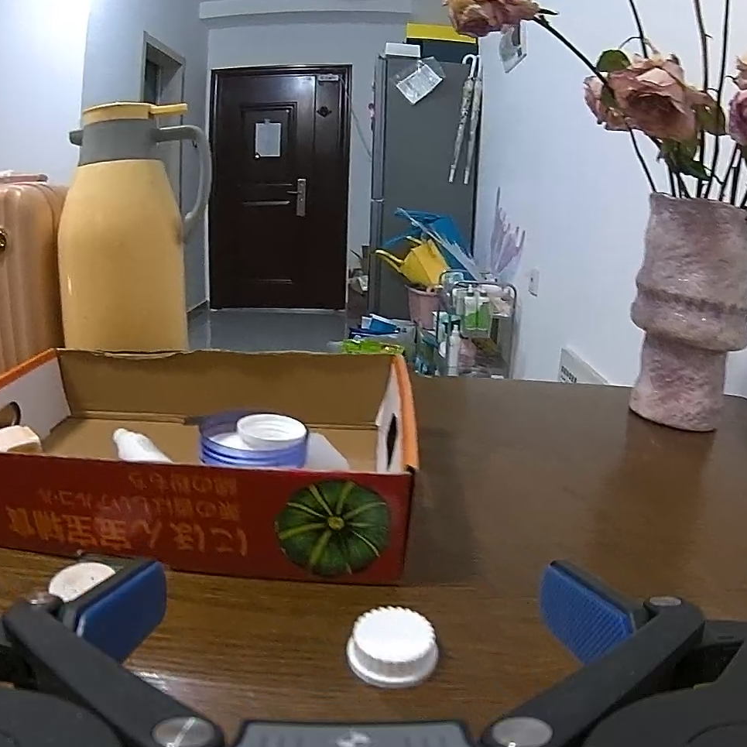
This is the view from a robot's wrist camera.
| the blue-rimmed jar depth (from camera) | 0.329 m. |
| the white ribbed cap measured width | 0.042 m. |
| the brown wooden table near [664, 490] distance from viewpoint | 0.420 m. |
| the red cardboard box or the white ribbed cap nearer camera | The white ribbed cap. |
